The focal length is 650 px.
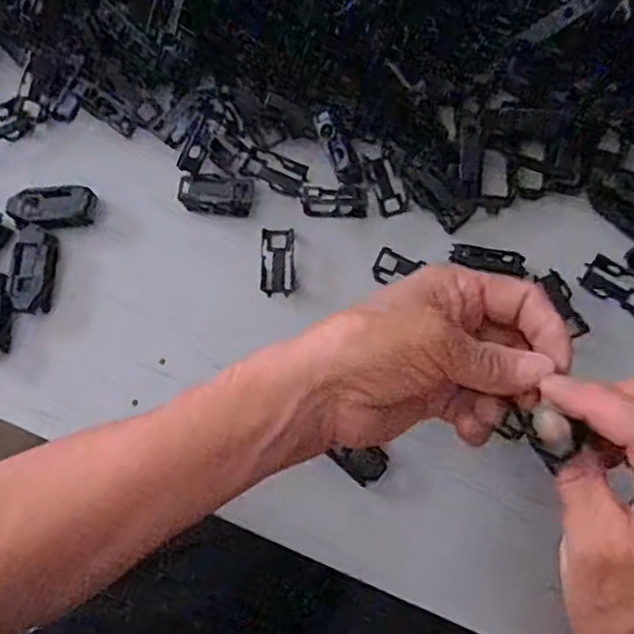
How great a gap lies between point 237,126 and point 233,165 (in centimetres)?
2.4

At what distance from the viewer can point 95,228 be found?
15.13 inches

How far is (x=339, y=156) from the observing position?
381 mm

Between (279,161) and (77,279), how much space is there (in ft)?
0.454

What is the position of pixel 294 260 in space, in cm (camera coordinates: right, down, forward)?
(-1.3, -3.3, 37.6)

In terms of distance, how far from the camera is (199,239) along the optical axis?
38.3 centimetres

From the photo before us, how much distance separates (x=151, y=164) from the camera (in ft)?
1.300

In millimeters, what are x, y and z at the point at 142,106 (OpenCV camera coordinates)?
(-107, -129, 397)

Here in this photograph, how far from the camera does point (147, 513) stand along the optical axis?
27.5 centimetres

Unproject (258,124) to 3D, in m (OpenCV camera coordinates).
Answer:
(-0.035, -0.116, 0.390)

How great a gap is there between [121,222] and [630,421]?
0.291 meters

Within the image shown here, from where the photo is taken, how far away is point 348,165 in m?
0.380

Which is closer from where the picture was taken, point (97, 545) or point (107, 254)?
point (97, 545)

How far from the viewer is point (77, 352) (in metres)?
0.368

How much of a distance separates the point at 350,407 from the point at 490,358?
6.3cm

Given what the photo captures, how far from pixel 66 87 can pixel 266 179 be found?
0.450ft

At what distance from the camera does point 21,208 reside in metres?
0.379

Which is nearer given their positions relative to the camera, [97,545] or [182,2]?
[97,545]

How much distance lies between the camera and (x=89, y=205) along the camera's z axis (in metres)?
0.384

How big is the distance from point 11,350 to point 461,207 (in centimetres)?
27.3

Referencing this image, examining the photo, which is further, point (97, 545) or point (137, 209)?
point (137, 209)
